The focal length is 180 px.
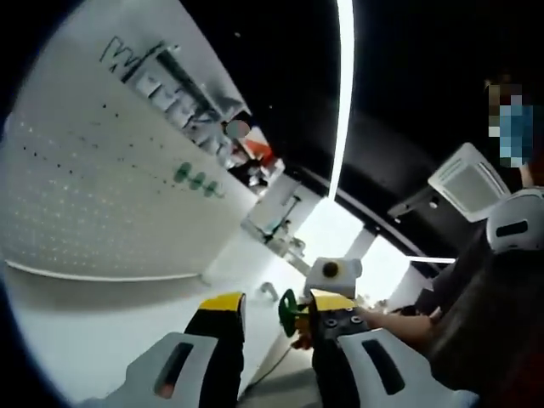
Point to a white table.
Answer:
(94,327)

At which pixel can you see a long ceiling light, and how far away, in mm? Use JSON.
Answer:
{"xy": [343, 94], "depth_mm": 1573}

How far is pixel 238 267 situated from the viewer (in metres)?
0.959

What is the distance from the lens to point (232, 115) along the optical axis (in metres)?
2.560

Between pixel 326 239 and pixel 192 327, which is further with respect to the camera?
pixel 326 239

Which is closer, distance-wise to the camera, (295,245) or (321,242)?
(295,245)

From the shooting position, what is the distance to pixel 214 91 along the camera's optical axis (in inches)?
98.27

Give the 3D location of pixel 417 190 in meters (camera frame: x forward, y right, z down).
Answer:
(2.492, 2.577, -0.309)

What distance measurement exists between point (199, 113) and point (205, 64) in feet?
2.899

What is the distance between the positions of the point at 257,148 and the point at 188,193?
4330mm

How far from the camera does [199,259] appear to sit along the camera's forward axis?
21.82 inches

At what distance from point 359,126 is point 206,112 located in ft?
8.307

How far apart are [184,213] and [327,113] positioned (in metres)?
2.824

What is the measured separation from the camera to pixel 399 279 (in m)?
4.298

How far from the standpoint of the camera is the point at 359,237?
5.025 m

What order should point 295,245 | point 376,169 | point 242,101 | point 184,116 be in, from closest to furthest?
point 184,116, point 376,169, point 242,101, point 295,245

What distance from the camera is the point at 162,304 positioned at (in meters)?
0.350

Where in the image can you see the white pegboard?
[76, 204]

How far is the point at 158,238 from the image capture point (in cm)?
35.3

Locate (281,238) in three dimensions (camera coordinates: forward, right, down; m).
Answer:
(3.894, 0.157, 0.661)
